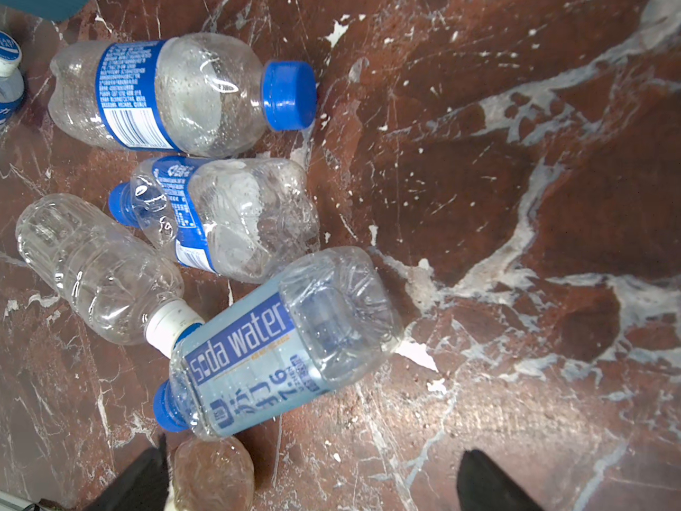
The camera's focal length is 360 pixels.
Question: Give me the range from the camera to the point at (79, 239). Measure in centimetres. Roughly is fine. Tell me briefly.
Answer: Approximately 23 centimetres.

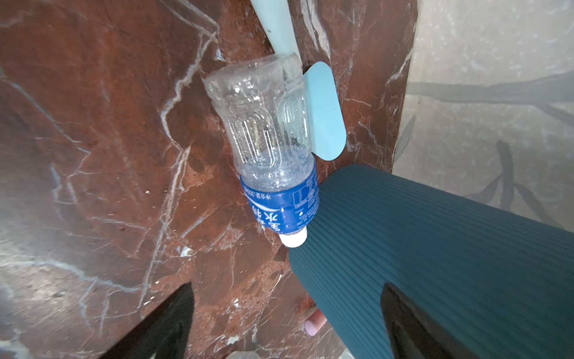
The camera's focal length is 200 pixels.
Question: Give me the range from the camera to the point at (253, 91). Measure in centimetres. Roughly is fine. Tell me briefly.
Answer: Approximately 11 centimetres.

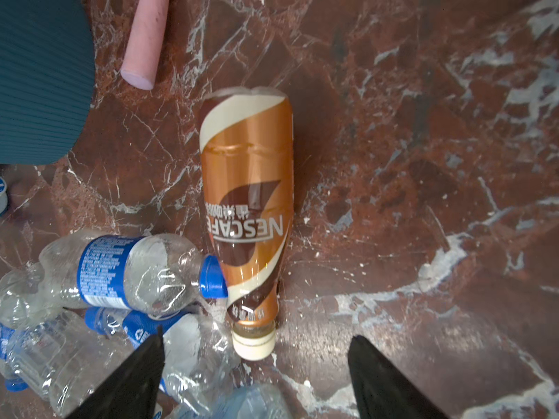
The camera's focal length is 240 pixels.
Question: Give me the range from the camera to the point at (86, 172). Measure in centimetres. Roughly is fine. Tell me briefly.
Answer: Approximately 24 centimetres.

